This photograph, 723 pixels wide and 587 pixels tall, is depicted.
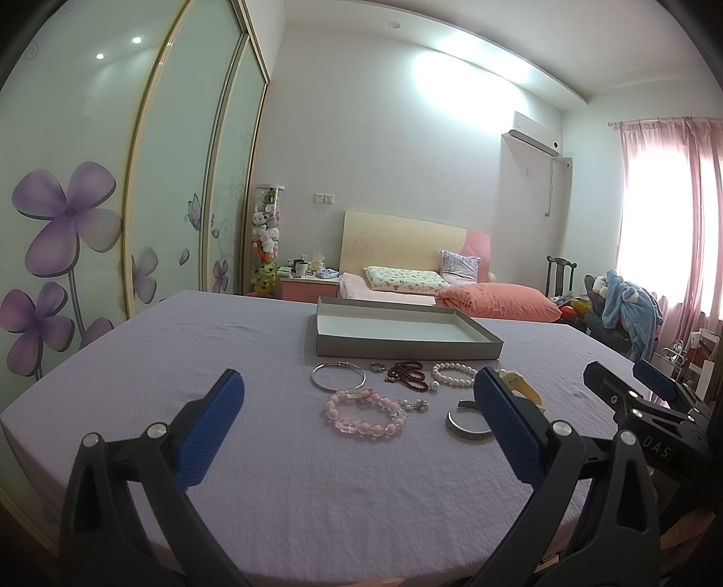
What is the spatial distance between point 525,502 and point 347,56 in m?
3.139

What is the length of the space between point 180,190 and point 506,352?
146.2 cm

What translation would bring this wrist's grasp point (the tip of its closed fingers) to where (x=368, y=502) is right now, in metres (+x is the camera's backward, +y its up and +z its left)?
(-0.040, -0.126, -0.006)

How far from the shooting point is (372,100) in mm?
2157

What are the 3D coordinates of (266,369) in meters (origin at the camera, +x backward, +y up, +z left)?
(-0.347, -0.099, 0.125)

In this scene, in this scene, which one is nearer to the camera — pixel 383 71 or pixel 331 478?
pixel 331 478

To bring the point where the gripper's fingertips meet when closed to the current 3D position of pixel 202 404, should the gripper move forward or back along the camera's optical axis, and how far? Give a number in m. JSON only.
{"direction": "back", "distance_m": 0.054}

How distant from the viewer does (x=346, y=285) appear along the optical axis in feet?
6.863

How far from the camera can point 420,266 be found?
2.531m

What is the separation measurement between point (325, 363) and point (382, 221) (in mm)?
2173

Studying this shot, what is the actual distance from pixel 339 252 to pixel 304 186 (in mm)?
674

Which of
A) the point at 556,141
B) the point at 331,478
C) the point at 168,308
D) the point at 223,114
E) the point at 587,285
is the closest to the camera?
the point at 331,478

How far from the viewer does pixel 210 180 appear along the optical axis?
1.371 meters

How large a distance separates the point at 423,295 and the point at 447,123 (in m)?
1.764

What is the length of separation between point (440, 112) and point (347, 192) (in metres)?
1.289

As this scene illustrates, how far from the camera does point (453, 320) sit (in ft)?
2.064

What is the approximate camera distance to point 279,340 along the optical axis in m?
0.434

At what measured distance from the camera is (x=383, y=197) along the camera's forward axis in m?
2.412

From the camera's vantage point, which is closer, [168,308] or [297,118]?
[168,308]

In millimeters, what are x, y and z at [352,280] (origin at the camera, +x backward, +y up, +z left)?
(-2256, 120, 66)

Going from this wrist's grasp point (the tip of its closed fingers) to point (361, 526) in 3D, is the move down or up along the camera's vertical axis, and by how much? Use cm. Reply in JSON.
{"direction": "down", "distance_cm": 13.2}

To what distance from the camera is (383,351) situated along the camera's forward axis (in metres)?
0.414

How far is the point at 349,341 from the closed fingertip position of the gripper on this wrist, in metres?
0.273

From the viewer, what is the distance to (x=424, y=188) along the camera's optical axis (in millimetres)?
2435

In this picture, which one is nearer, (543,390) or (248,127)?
(543,390)

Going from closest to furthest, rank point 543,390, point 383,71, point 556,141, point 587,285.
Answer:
point 543,390 → point 587,285 → point 383,71 → point 556,141

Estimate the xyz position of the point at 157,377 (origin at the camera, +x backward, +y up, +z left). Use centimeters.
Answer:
(-26.7, -10.3, 25.4)
